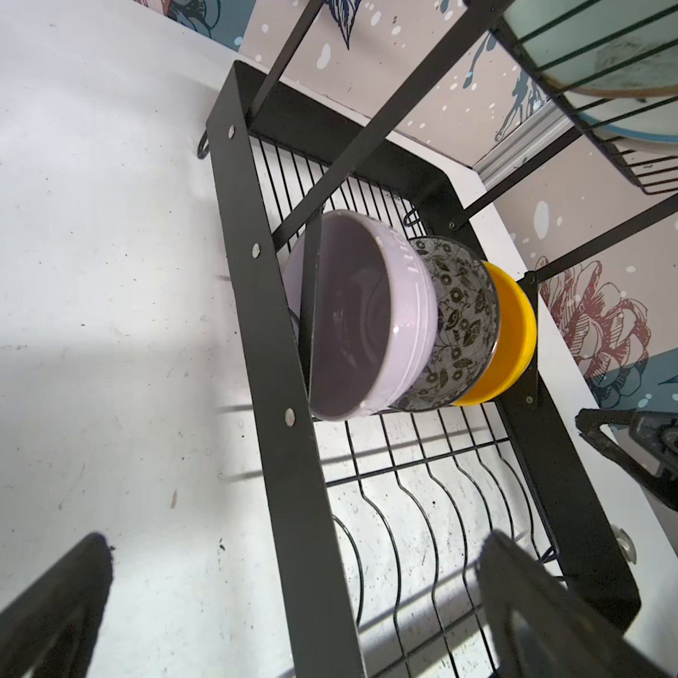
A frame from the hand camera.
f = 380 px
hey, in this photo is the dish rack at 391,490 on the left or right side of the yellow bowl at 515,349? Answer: left
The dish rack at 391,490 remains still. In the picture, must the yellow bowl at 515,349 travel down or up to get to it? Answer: down
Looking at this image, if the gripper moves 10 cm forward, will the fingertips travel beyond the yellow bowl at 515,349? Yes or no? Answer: no
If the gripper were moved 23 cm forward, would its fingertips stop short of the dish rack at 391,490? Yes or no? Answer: no
